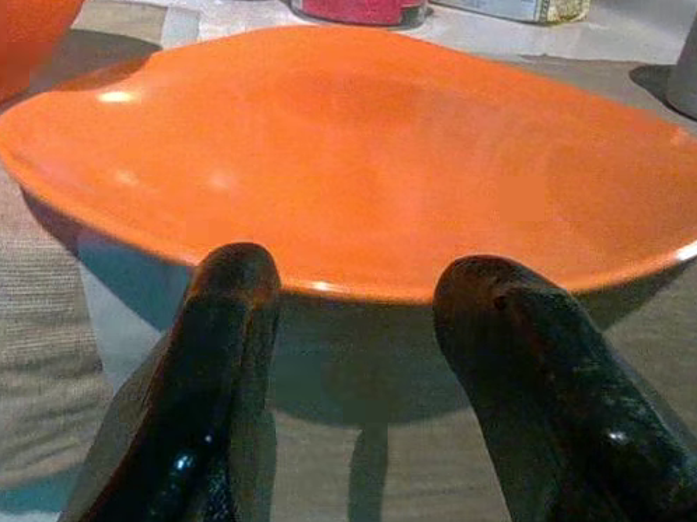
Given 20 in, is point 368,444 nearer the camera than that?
yes

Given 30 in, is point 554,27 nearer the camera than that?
yes

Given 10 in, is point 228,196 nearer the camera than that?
yes

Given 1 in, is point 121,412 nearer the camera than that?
no

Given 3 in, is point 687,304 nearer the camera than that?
no

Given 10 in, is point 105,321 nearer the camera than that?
yes

